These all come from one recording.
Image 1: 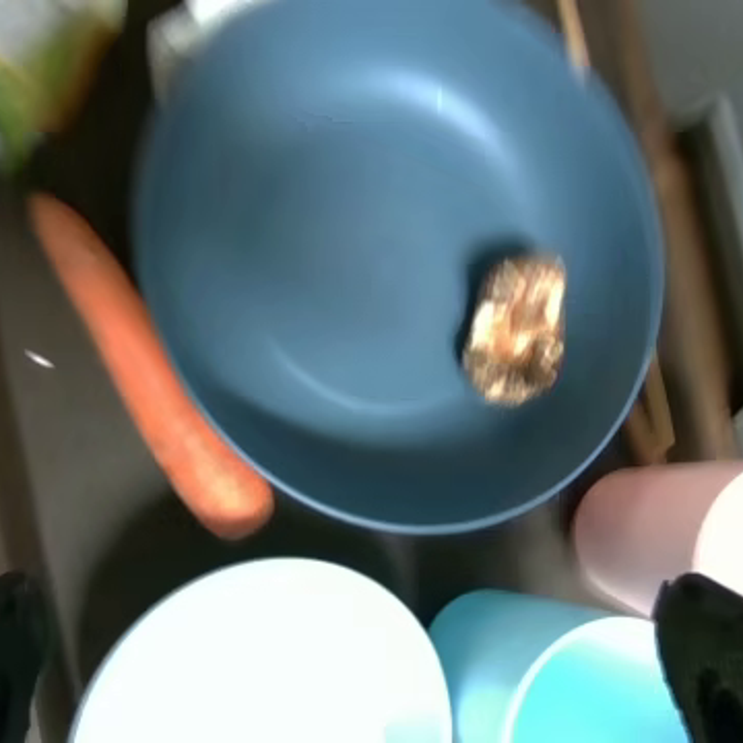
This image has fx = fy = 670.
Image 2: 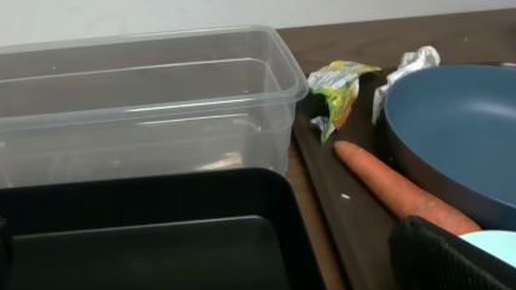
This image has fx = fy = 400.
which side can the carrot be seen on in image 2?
right
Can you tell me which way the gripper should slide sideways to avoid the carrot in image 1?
right
